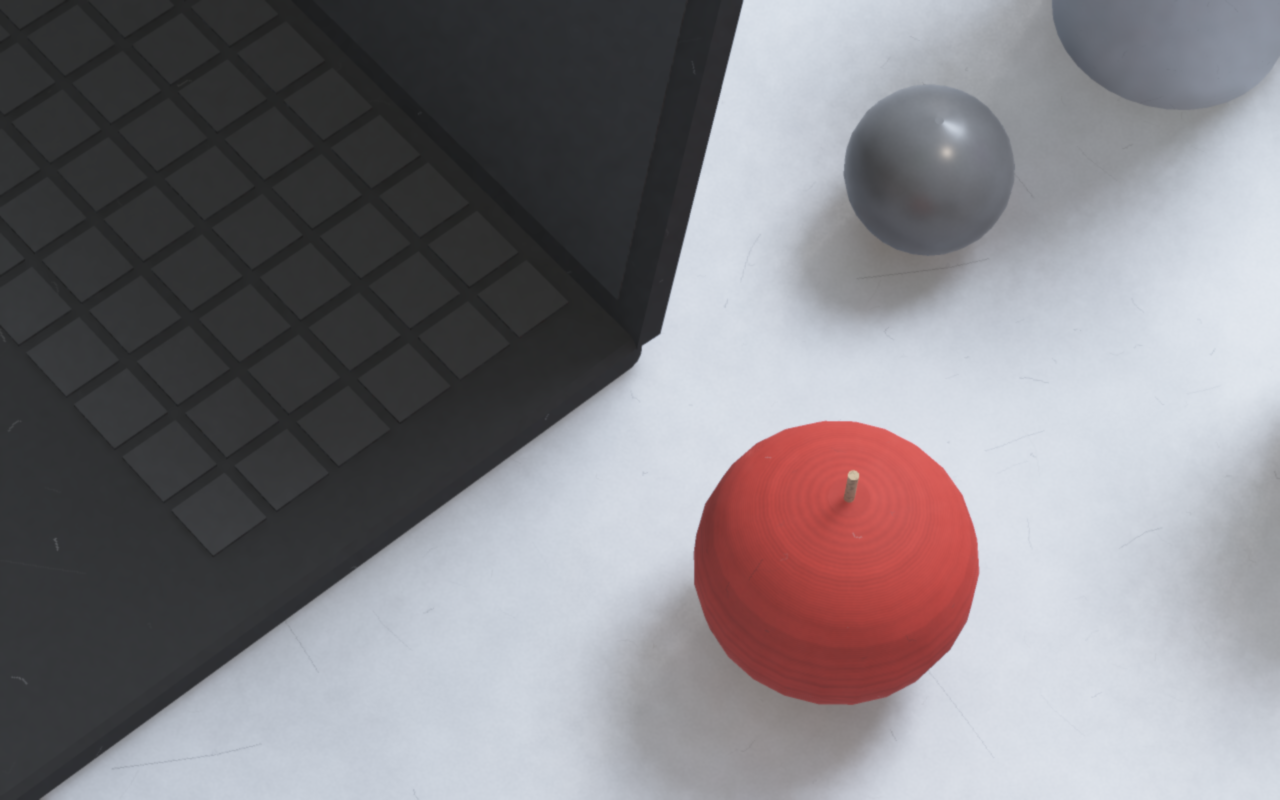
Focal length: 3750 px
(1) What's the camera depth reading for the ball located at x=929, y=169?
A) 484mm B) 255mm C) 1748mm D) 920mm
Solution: D
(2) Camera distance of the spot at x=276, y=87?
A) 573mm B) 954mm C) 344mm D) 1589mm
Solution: B
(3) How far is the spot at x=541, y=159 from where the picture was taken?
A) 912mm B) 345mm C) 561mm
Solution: A
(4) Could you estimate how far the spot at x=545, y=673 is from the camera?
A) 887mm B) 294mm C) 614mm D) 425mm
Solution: A
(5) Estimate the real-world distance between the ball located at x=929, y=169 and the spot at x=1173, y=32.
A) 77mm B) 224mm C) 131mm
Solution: A
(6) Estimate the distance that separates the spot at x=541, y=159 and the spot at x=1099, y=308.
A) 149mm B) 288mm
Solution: A
